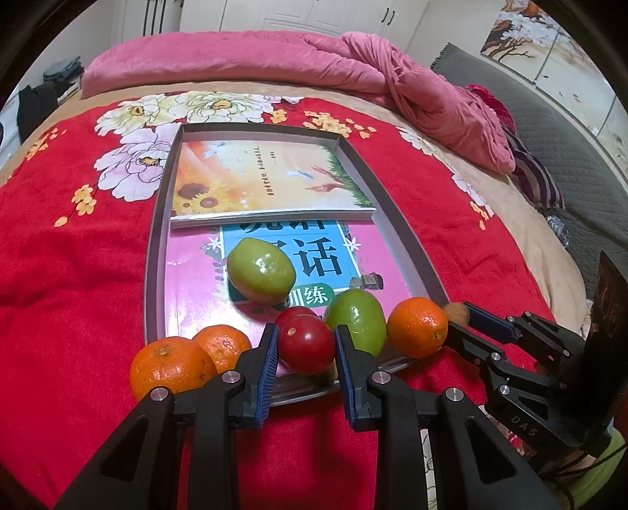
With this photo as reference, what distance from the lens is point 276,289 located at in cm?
15.1

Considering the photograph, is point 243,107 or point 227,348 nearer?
point 227,348

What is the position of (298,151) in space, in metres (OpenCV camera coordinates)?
(-0.013, -0.153, 0.289)

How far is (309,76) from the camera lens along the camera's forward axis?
510 millimetres

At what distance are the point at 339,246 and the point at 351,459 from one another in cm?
18.0

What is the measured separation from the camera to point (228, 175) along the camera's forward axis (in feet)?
0.738

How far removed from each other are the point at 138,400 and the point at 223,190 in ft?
0.624

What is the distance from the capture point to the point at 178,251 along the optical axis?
0.173 metres

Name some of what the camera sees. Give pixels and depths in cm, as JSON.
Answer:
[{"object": "red fruit", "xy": [307, 349], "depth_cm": 10.4}]

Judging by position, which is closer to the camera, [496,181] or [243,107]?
[243,107]

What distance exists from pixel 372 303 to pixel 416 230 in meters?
0.156

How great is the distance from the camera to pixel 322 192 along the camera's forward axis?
24.7 centimetres

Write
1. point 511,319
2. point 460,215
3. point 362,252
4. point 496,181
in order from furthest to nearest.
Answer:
point 496,181, point 460,215, point 362,252, point 511,319

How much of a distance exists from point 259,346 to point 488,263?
1.130ft

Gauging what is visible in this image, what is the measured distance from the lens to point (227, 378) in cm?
7.6

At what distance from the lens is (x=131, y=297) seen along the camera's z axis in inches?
5.61

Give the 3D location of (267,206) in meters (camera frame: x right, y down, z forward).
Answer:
(-0.038, -0.056, 0.211)

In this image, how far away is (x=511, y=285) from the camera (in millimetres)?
283
